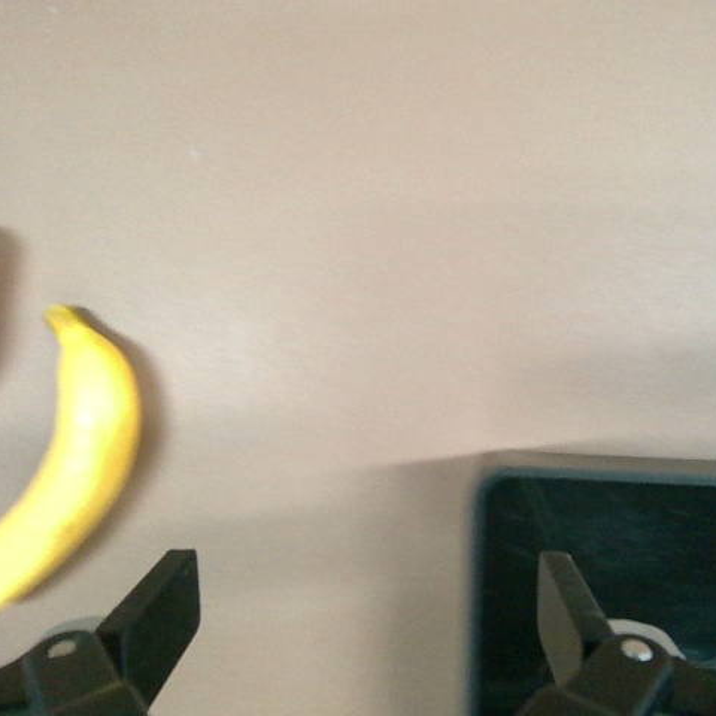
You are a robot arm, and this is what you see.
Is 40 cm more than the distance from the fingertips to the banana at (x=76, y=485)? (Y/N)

Y

